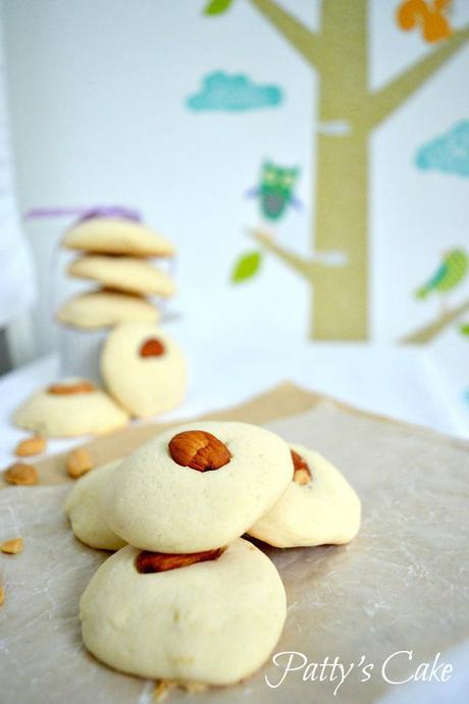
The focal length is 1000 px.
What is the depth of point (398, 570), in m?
0.289
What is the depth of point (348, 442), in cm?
38.7
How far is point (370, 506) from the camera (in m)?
0.329
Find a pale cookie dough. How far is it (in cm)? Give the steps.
Pixel: (186, 615)
Edge pixels: (82, 621), (285, 611)
Apparent span = √((285 - 82)² + (621 - 611)²) = 203 px
Real span ≈ 5.2 cm
Depth = focal length × real span / apparent span = 1000 × 5.2 / 203 = 25.6 cm
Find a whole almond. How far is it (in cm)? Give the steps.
Pixel: (171, 560)
Edge pixels: (136, 564), (220, 554)
Apparent span = √((220 - 136)² + (564 - 554)²) = 85 px
Real span ≈ 2.3 cm
Depth = focal length × real span / apparent span = 1000 × 2.3 / 85 = 27.1 cm
